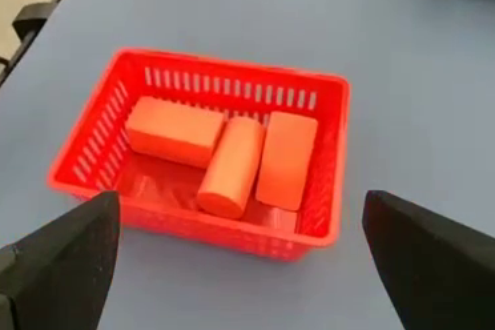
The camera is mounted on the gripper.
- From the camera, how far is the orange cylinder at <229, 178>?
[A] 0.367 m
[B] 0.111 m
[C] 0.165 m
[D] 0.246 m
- [D] 0.246 m
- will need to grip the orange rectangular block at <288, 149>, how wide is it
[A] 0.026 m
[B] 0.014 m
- [A] 0.026 m
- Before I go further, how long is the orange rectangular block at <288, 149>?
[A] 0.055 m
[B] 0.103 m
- [A] 0.055 m
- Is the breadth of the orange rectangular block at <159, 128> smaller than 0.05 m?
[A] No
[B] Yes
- [B] Yes
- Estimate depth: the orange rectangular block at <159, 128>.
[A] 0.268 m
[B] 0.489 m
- [A] 0.268 m
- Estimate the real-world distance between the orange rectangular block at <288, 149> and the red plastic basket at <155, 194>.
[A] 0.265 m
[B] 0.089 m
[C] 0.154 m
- [B] 0.089 m
